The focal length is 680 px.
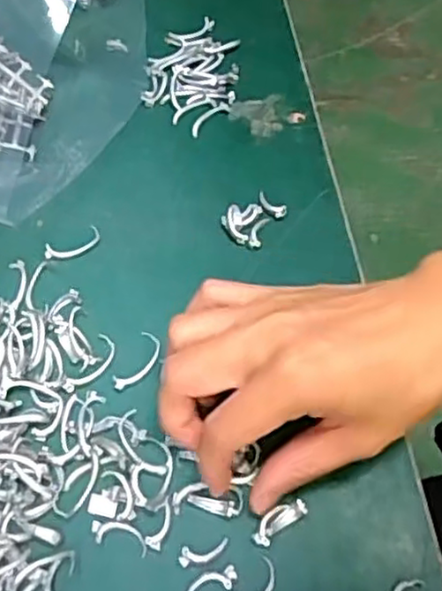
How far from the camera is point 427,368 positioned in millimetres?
271

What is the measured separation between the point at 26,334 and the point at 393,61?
4.384 ft

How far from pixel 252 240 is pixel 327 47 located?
1.26 m

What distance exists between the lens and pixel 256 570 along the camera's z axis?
0.29 metres

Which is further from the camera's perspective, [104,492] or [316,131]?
[316,131]

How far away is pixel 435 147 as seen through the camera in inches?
53.15

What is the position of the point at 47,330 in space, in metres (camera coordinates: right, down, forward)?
(-0.087, 0.017, 0.342)

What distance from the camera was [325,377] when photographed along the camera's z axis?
0.852 feet

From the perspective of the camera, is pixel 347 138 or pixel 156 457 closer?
pixel 156 457

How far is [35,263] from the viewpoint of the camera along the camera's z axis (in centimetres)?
36.3

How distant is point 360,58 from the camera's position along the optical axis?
4.849ft

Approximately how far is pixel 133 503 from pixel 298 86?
26.2cm

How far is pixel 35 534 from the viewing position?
0.30 metres

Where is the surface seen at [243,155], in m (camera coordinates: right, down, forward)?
(0.013, -0.083, 0.397)

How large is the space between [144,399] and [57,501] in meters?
0.06

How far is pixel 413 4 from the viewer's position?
1.56 metres

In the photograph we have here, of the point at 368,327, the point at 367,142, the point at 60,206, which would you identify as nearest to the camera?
the point at 368,327

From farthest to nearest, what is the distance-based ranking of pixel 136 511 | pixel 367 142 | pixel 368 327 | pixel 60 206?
pixel 367 142
pixel 60 206
pixel 136 511
pixel 368 327

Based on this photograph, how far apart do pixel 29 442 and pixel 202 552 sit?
0.09 m

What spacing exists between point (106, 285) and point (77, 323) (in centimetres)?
2.6

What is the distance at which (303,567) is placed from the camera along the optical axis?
297 mm

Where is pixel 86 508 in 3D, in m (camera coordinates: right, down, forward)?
(-0.059, 0.090, 0.305)

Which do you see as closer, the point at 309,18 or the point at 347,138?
the point at 347,138
